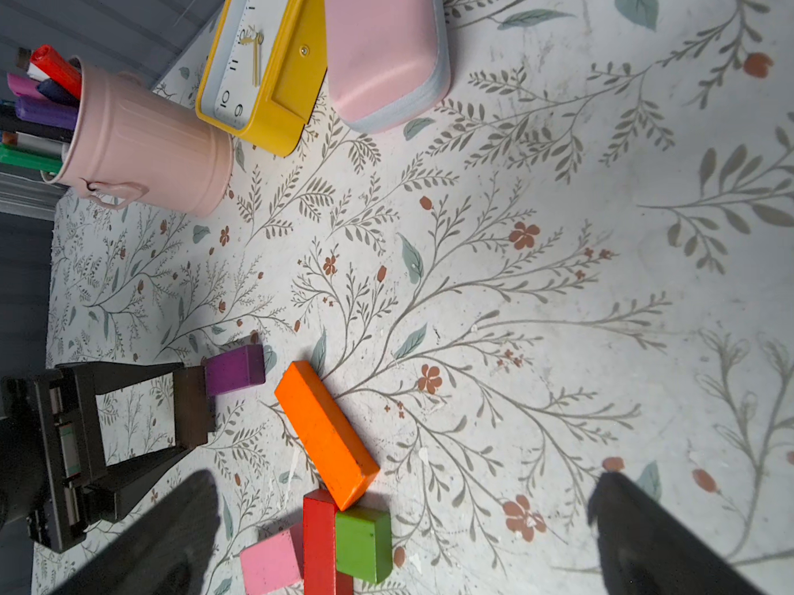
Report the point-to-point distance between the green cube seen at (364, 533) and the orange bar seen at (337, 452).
4.3 cm

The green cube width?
3.2 cm

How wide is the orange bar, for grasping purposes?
3.2 cm

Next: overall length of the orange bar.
9.0 cm

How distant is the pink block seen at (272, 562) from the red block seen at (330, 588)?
5.3 cm

